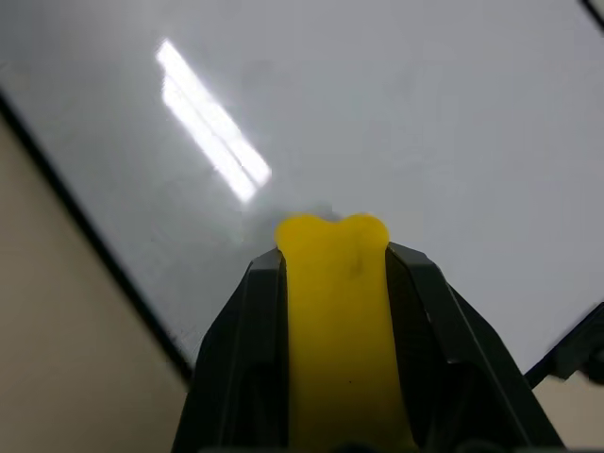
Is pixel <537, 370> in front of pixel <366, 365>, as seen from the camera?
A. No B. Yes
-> A
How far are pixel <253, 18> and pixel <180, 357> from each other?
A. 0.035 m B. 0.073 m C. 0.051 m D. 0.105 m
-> D
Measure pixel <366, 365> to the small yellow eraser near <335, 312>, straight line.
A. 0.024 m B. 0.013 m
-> B
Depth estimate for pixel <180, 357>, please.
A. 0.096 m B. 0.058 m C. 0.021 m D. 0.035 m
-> A
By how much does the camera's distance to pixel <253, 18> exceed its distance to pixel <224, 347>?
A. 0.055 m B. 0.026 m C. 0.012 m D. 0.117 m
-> A
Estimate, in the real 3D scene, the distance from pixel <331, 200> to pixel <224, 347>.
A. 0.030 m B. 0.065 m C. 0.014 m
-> B
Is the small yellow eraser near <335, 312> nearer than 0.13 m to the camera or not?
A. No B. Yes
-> B
